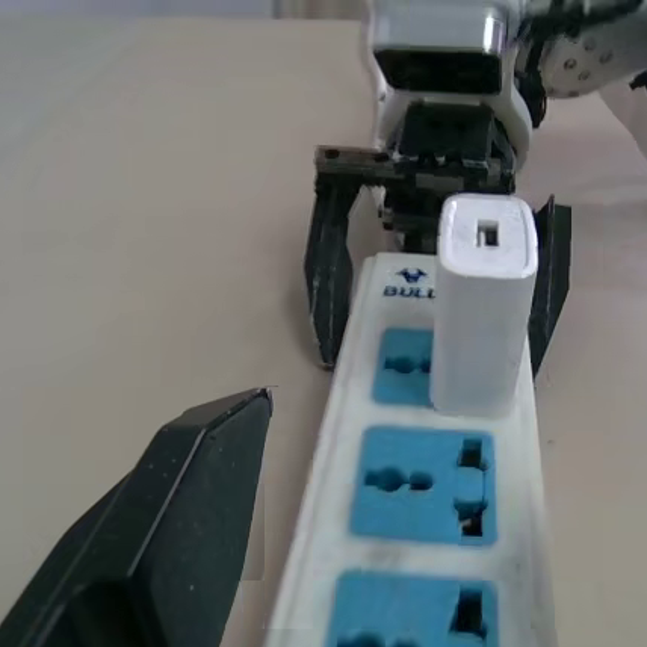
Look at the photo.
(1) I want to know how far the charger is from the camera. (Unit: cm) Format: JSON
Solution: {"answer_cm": 13.4}
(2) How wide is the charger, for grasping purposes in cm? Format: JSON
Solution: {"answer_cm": 2.1}
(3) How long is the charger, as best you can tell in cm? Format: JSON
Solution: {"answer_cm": 5.5}
